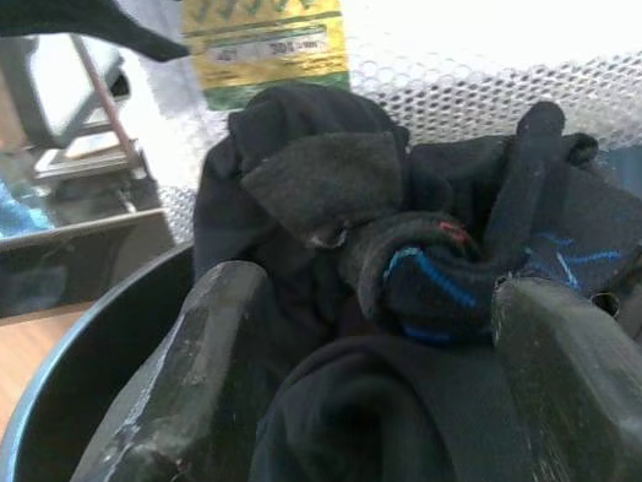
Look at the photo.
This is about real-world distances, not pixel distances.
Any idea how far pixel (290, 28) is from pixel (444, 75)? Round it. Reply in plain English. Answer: 9cm
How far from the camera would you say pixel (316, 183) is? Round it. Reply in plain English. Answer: I'd estimate 20cm.
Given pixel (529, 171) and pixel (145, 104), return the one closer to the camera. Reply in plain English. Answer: Pixel (529, 171) is closer to the camera.
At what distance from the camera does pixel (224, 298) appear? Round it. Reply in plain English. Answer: About 8cm.
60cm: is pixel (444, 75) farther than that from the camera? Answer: nope
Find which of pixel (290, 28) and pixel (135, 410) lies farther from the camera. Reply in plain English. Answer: That's pixel (290, 28).
